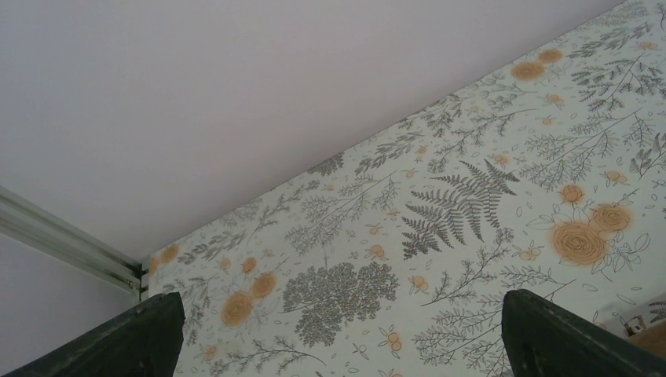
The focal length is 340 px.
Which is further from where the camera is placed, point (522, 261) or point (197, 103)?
point (197, 103)

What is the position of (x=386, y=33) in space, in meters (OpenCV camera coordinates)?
(0.064, -0.191, 0.420)

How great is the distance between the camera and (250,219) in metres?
0.47

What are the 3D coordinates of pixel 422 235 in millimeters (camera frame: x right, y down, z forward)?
(98, 53, 375)

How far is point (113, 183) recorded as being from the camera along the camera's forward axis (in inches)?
16.84

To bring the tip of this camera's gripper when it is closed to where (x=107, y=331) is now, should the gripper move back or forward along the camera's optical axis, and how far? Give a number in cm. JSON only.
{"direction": "back", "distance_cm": 2.6}

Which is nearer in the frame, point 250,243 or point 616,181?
point 616,181

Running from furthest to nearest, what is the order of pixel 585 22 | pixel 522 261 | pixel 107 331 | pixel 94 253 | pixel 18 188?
pixel 585 22 → pixel 94 253 → pixel 18 188 → pixel 522 261 → pixel 107 331

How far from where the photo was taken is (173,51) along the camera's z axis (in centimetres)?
35.6

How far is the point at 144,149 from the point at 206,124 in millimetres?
81

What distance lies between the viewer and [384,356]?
315 millimetres

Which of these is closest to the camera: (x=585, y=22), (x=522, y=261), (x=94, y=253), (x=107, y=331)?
(x=107, y=331)

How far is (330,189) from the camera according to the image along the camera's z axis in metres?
0.46

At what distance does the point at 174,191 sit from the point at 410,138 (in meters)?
0.33

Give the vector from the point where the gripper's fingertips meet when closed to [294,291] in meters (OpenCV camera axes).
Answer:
(-0.047, 0.084, 0.290)

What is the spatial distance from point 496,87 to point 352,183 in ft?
0.80

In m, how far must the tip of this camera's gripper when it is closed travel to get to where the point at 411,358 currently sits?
0.25

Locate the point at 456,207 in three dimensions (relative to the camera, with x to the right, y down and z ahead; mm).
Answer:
(137, 23, 382)

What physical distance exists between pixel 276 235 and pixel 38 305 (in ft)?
0.88

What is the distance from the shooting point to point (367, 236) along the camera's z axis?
39.7 cm

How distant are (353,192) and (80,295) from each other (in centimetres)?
36.9

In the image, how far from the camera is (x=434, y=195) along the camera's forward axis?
399mm

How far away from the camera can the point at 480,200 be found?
1.235 feet

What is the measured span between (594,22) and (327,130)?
1.363ft

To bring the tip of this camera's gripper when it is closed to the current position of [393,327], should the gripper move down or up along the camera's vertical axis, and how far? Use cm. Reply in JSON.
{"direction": "down", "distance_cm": 10.1}

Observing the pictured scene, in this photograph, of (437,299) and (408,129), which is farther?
(408,129)

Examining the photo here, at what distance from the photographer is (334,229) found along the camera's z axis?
418 millimetres
